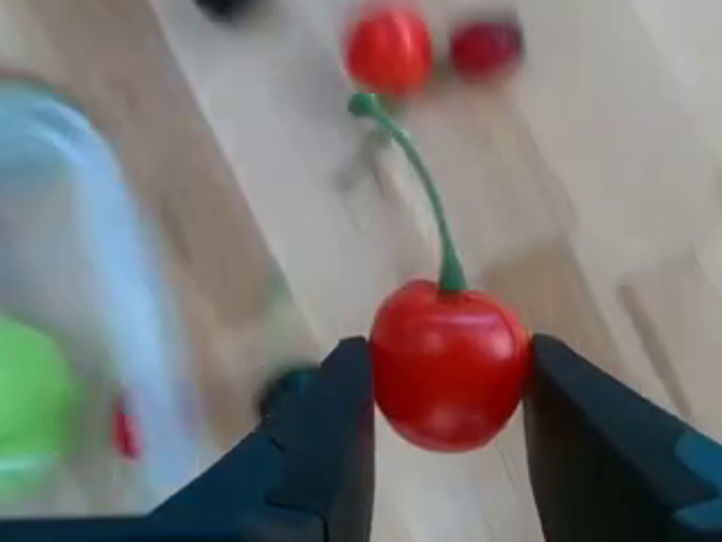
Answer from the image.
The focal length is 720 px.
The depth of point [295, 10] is 225mm.
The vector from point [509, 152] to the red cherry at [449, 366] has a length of 136mm.
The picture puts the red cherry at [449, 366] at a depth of 95mm.
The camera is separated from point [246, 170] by 226mm.
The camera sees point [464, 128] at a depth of 219mm.
